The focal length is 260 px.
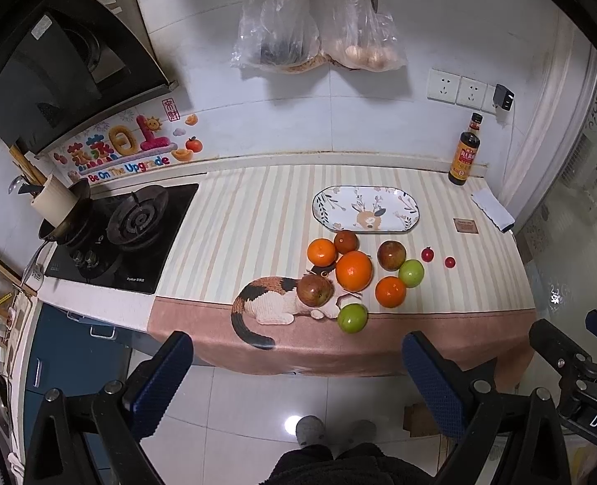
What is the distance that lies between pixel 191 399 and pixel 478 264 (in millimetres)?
1378

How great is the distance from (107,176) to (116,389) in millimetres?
1139

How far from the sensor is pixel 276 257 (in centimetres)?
58.9

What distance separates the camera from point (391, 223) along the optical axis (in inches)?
23.82

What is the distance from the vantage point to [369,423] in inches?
36.10

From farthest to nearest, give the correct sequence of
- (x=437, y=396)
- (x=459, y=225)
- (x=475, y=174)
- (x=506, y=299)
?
(x=475, y=174) → (x=459, y=225) → (x=506, y=299) → (x=437, y=396)

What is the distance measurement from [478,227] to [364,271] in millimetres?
404

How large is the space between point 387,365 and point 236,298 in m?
0.365

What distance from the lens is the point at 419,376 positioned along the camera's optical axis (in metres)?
0.086

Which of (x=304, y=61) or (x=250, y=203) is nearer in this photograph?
(x=304, y=61)

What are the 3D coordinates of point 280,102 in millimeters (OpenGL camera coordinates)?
(-49, 382, -617)

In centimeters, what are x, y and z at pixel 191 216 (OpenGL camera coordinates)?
(-31.2, 7.8, -69.9)

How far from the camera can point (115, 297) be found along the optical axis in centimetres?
56.2

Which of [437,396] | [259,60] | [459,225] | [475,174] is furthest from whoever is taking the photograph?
[475,174]

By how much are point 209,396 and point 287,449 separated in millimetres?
475

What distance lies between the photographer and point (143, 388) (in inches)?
2.58

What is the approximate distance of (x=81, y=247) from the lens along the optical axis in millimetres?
690

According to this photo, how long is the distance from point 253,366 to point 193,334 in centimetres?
17.1

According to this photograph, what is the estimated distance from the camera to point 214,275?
22.71 inches

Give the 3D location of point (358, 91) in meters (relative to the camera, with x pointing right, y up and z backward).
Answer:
(0.155, 0.396, -0.568)

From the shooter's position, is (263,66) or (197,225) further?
(197,225)

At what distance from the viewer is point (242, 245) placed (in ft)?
2.031

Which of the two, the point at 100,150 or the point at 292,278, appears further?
the point at 100,150
